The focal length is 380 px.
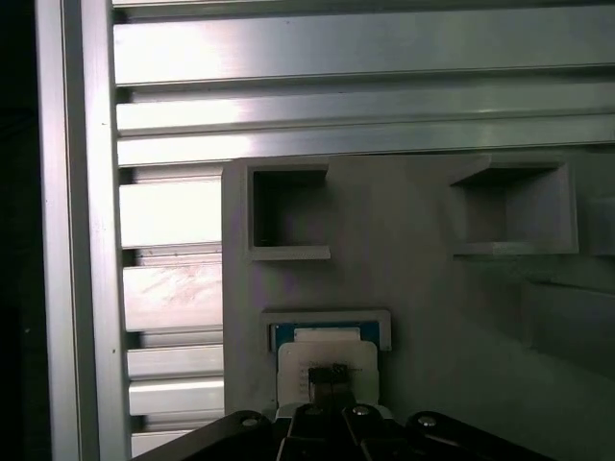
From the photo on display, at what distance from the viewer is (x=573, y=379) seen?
0.180m

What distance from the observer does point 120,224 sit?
0.186 m

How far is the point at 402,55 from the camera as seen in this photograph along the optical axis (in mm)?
190

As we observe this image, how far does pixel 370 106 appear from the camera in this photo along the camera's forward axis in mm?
189

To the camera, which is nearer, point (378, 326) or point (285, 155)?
point (378, 326)

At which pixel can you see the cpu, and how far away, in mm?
(326,351), 163 mm

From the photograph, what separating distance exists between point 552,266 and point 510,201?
3.9 cm

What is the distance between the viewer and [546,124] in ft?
0.625

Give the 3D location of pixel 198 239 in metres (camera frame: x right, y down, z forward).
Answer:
(-0.052, 0.003, 0.185)

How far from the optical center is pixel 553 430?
7.06 inches

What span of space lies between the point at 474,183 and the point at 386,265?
5.5cm

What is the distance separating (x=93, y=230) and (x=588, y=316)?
0.709 ft

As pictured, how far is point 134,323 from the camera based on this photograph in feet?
0.601

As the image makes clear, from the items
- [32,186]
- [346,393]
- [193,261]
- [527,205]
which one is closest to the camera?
[346,393]

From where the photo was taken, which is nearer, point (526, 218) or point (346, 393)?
point (346, 393)

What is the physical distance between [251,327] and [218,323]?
18mm

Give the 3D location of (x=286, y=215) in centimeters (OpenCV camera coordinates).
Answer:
(-0.9, -0.9, 18.0)

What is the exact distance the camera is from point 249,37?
0.188 meters

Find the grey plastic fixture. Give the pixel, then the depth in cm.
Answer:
(423, 317), 17.9 cm
